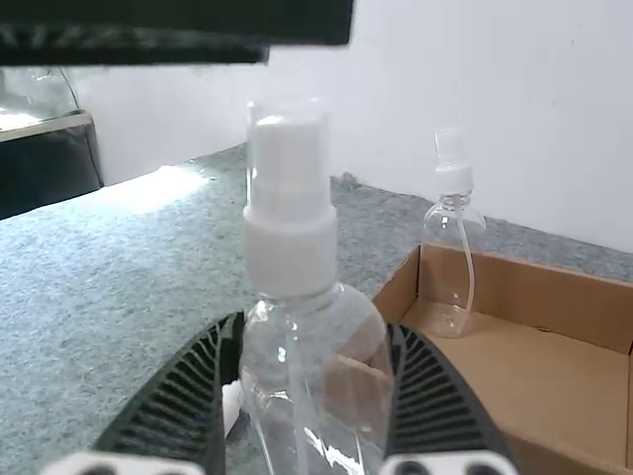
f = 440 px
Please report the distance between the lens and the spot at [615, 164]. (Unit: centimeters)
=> Roughly 38.4 centimeters.
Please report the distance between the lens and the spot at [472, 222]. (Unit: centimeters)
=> Roughly 30.0 centimeters.
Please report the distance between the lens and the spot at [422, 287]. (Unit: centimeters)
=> Roughly 34.3 centimeters.
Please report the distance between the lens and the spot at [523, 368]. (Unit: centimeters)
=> Roughly 28.8 centimeters.
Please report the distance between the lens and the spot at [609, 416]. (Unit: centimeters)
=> Roughly 25.3 centimeters.
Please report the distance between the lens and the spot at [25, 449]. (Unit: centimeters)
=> Roughly 25.2 centimeters.
